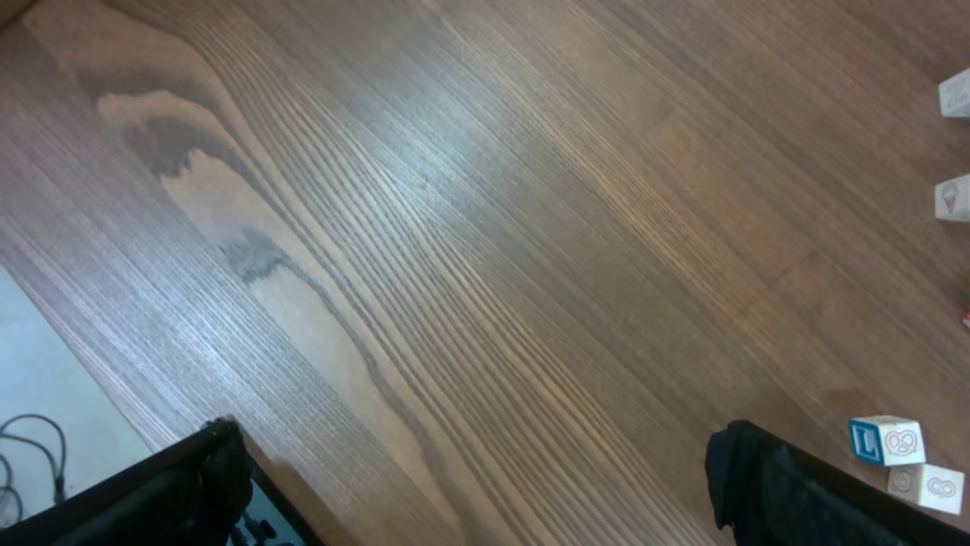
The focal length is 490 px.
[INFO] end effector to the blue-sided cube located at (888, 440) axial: 198 millimeters.
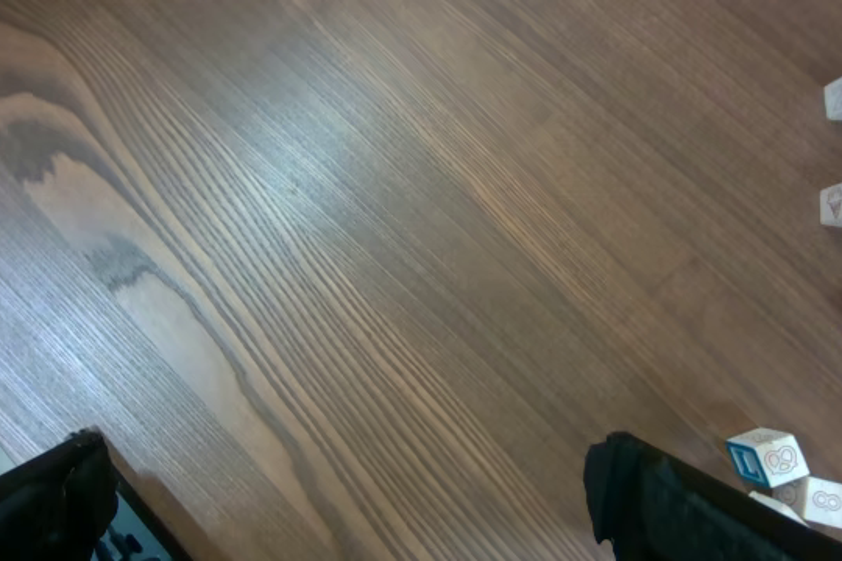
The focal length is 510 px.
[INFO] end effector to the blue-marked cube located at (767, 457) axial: 196 millimeters.
